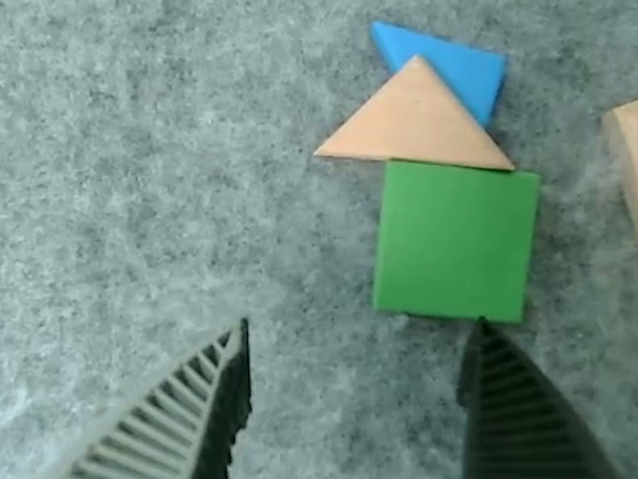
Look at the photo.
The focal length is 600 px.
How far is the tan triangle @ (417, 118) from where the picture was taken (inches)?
5.0
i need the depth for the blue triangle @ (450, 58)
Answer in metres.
0.136
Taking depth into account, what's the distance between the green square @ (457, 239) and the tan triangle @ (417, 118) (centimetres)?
2.7
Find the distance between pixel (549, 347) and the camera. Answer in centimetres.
13.5
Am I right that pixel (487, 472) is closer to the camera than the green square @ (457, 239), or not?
yes
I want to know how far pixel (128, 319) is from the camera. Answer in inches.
5.6
